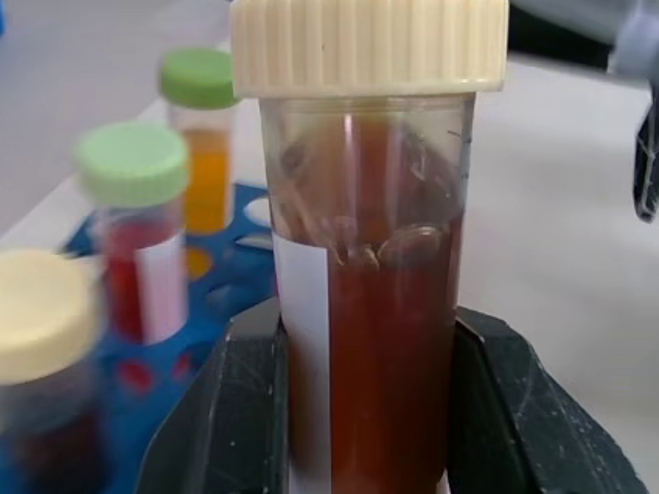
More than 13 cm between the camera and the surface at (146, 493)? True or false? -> false
